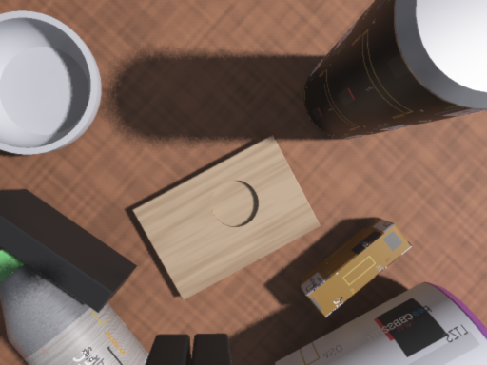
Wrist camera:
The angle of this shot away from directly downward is 4 deg.
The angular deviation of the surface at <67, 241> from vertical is 0 deg.
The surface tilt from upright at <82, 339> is 54 deg.
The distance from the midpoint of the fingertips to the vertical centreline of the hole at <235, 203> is 2.9 centimeters.
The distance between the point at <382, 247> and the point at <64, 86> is 21.4 centimeters.
